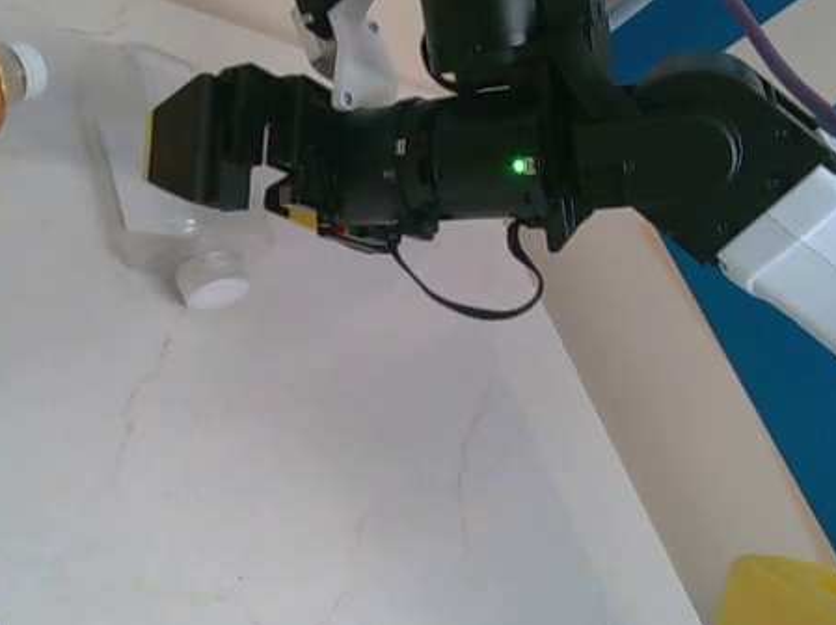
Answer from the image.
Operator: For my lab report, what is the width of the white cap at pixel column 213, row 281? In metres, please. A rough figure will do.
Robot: The real-world width of the white cap at pixel column 213, row 281 is close to 0.04 m.
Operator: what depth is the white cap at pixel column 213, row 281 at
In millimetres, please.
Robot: The depth of the white cap at pixel column 213, row 281 is 445 mm.
